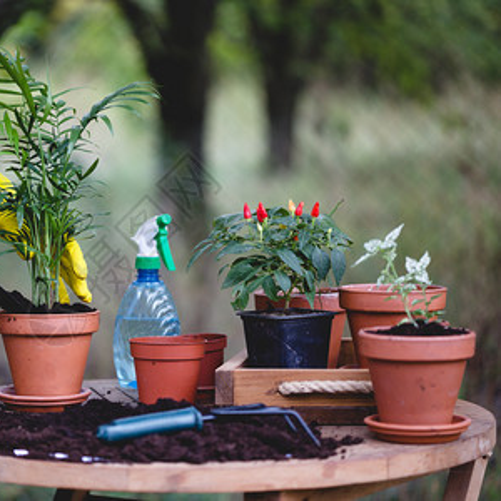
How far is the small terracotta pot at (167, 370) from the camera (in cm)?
268.7
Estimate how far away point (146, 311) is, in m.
2.900
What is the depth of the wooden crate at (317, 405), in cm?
262.6
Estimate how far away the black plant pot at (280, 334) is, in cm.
266.0
